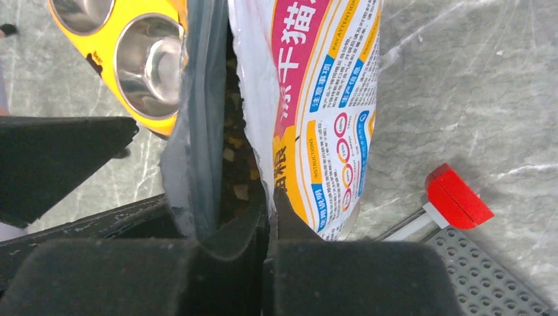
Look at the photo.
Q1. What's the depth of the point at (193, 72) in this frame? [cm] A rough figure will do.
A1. 10 cm

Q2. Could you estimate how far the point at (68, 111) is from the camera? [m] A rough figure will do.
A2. 0.52 m

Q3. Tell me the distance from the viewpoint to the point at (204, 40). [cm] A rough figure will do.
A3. 10 cm

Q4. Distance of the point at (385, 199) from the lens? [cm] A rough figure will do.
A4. 35 cm

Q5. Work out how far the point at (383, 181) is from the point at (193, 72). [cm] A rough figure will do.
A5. 30 cm

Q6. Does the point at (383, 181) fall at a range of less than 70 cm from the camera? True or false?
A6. True

